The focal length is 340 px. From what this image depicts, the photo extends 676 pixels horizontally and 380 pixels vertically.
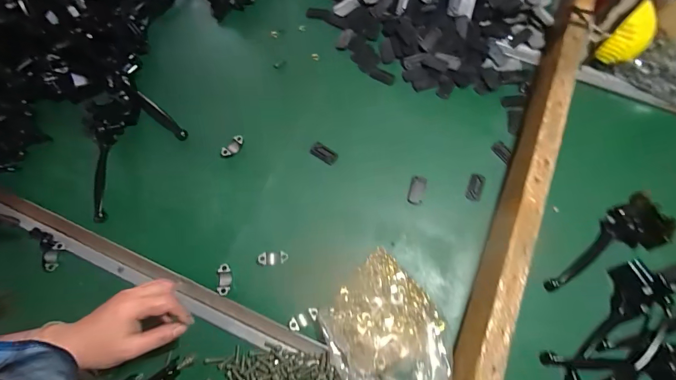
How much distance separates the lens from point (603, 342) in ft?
1.53

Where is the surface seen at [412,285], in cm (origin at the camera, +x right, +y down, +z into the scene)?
(10.9, 13.8, 49.0)

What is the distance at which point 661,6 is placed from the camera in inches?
24.71

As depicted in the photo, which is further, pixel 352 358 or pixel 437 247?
pixel 437 247

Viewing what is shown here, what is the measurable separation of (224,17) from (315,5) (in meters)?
0.19

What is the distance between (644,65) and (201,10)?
2.828 ft

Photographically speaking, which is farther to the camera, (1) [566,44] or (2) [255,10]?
(2) [255,10]

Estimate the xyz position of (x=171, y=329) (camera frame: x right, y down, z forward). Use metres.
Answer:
(-0.183, 0.154, 0.377)

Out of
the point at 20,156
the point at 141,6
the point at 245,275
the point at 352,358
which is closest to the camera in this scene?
the point at 352,358

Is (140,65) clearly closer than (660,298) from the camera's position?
No

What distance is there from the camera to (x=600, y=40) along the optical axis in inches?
22.23

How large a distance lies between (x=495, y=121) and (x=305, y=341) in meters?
0.48

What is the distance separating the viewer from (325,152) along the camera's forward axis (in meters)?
0.59

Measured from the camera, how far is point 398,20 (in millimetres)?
667

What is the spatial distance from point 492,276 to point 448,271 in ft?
0.21

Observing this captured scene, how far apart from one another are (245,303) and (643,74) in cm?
79.6

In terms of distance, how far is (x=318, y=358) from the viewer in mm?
477

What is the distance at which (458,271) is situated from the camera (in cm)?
51.6

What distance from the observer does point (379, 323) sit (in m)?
0.46

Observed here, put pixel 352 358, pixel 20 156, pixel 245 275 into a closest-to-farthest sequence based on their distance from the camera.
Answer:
1. pixel 352 358
2. pixel 245 275
3. pixel 20 156

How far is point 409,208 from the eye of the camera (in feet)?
1.80

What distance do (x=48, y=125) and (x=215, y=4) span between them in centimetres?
38.0

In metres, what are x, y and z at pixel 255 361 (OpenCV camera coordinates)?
(-0.113, 0.238, 0.473)
